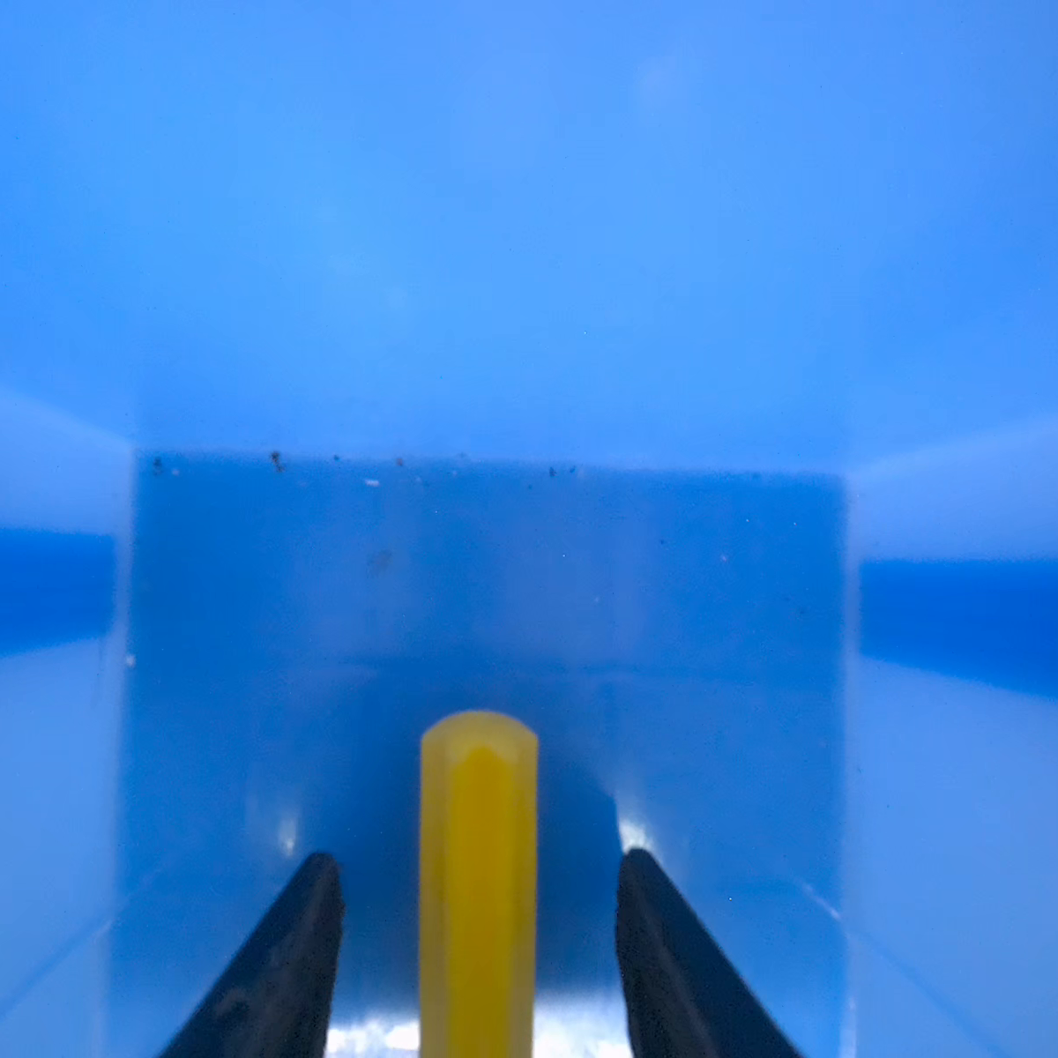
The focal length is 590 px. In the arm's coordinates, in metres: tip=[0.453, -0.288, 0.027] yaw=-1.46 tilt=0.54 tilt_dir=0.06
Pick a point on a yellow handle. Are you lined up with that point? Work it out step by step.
Yellow handle: pixel (477, 747)
Where the gripper would land: (475, 881)
Offset right in the picture ≈ -0.001 m
Offset up in the picture ≈ 0.022 m
Picture right, in the arm's axes = (cos(yaw), sin(yaw)) = (cos(-1.46), sin(-1.46)) = (0.111, -0.994)
Picture up, in the arm's axes = (-sin(yaw), cos(yaw)) = (0.994, 0.111)
Move = offset right * picture right + offset up * picture up = -0.001 * (0.111, -0.994) + 0.022 * (0.994, 0.111) = (0.022, 0.003) m
New position = tip + move = (0.453, -0.288) + (0.022, 0.003) = (0.475, -0.285) m
Length of the move = sqrt(0.022^2 + 0.003^2) = 0.022 m
Lined up (within 0.02 m)? 0.022 >= 0.02, so no
